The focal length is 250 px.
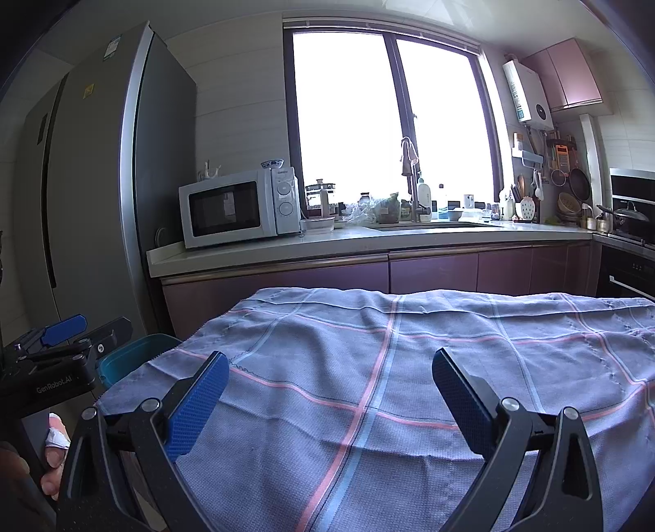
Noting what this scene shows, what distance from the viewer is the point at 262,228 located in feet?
2.788

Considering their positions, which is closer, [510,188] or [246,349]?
[246,349]

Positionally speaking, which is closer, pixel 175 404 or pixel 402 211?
pixel 175 404

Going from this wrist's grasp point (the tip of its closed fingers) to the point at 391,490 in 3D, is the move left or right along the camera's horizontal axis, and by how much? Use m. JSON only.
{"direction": "right", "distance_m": 0.040}

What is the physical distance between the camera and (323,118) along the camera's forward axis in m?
1.223

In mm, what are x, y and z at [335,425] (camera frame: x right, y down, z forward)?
(5, 120, 188)

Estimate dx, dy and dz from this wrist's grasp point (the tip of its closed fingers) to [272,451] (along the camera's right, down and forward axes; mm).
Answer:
(-45, 94, 30)

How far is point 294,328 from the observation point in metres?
0.355

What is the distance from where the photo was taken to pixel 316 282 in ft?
2.379

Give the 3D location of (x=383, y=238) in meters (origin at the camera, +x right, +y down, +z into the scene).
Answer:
(0.158, -0.129, 0.714)

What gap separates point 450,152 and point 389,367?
1613 mm

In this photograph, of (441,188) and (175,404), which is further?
(441,188)

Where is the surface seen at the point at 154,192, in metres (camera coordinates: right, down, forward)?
(-0.631, -0.328, 0.705)

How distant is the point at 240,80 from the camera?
0.977m

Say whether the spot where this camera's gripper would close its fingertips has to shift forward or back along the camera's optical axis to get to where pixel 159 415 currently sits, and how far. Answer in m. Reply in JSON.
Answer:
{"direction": "back", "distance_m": 0.069}

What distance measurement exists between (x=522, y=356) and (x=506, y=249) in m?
0.729

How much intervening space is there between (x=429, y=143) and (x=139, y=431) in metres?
1.712

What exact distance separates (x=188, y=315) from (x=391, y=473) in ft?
2.508

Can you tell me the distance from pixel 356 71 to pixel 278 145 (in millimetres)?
748

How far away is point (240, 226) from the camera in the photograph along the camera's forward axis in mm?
853

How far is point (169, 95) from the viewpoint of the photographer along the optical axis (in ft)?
2.228

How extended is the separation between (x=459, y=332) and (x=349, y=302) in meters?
0.196

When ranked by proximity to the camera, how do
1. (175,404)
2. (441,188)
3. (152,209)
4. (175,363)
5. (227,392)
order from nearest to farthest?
(175,404), (227,392), (175,363), (152,209), (441,188)

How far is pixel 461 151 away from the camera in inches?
53.02

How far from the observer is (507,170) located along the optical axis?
51.65 inches

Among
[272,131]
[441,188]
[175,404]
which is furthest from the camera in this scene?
[441,188]

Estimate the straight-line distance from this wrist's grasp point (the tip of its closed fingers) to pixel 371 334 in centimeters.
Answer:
21.6
